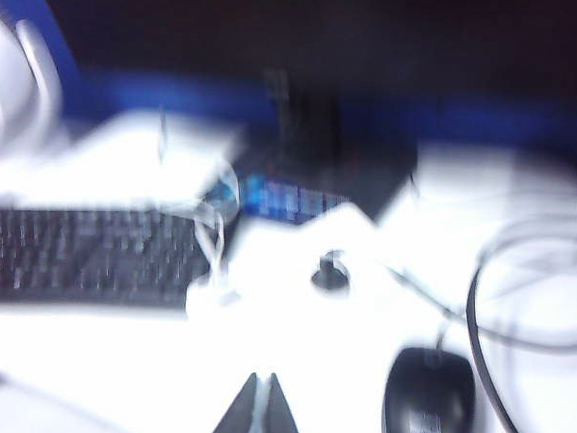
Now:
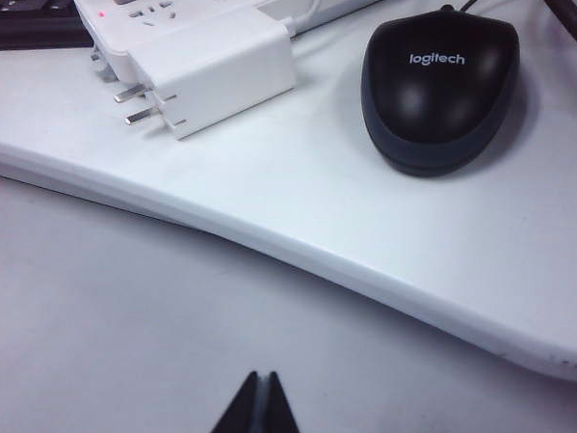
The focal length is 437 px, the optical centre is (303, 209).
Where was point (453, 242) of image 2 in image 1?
out of view
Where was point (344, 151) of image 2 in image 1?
out of view
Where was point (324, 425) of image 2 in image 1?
out of view
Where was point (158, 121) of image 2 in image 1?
hidden
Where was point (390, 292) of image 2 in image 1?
out of view
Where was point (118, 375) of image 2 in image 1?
out of view
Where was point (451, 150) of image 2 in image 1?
out of view
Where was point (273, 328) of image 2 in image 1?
out of view
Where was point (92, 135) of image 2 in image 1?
[202, 428]
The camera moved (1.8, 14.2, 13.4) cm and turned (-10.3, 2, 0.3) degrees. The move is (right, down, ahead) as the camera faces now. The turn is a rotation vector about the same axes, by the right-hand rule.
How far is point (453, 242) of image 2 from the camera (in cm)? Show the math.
In image 1: out of view, so can't triangulate
Depth by eye ~ 15.2 cm
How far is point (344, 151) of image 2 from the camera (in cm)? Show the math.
In image 1: out of view, so can't triangulate
Depth by eye ~ 19.1 cm
